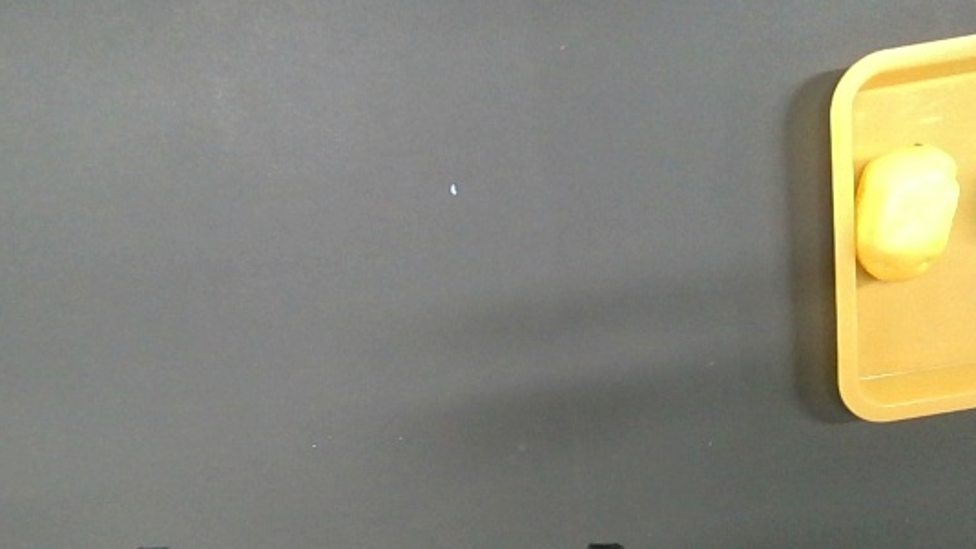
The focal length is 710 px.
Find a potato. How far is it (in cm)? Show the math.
Pixel: (905, 210)
Endpoints: (908, 146), (908, 279)
Span in the image = 279 - 146 = 133 px
Real span ~ 9.0 cm
Depth = focal length * real span / span in the image = 710 * 9.0 / 133 = 48.0 cm
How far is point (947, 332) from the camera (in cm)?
52.8
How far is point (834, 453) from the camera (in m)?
0.551
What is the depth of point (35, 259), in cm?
50.6
